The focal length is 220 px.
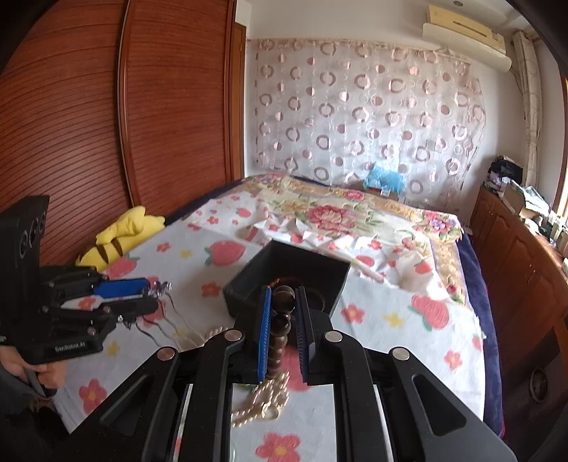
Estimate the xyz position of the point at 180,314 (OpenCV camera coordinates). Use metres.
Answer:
(-0.150, 0.109, 0.281)

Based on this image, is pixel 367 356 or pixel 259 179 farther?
pixel 259 179

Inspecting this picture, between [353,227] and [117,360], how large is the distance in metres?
1.043

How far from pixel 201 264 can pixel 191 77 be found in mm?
1042

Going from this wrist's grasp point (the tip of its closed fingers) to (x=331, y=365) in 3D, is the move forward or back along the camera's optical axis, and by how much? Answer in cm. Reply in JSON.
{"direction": "back", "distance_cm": 6.1}

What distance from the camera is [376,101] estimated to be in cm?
151.2

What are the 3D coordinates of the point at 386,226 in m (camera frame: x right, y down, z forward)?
(0.543, -0.069, 1.056)

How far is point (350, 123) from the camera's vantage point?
1.720 metres

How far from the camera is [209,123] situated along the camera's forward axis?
1.087 meters

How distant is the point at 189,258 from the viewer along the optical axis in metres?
0.385

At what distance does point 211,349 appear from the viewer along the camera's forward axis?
67 millimetres

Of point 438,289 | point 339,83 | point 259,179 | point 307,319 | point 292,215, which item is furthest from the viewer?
point 339,83

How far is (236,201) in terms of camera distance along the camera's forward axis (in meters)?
1.123

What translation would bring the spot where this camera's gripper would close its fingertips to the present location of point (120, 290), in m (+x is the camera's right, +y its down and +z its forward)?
(-0.158, 0.013, 0.034)

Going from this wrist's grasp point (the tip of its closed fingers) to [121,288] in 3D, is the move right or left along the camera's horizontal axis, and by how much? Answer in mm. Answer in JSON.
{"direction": "left", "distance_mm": 157}

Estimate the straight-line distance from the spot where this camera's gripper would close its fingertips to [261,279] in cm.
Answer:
21.0

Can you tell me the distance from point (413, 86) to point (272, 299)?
6.888ft

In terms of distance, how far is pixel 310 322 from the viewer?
86mm

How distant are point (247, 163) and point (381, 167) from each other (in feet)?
4.764

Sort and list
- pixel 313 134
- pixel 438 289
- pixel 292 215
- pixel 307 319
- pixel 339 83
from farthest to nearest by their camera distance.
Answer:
pixel 313 134, pixel 339 83, pixel 292 215, pixel 438 289, pixel 307 319

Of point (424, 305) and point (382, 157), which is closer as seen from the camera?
point (424, 305)

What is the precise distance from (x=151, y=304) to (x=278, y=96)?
2.232 m

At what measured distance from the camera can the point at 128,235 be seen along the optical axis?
0.579m

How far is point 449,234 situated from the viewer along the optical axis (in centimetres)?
97.0

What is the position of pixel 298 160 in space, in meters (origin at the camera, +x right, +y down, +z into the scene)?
(0.154, -0.803, 2.120)

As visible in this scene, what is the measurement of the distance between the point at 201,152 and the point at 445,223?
1.482m

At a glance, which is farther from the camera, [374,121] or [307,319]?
[374,121]
